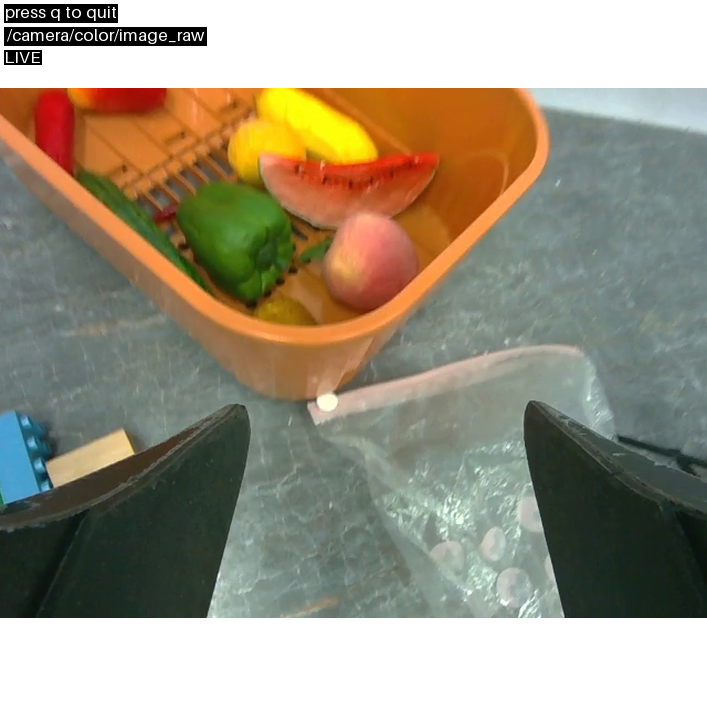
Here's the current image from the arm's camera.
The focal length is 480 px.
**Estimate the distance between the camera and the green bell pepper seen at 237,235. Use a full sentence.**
Seen from the camera, the green bell pepper seen at 237,235 lies at a depth of 33.3 cm.

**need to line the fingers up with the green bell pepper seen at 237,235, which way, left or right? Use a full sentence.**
To center on the green bell pepper seen at 237,235, the arm must translate left.

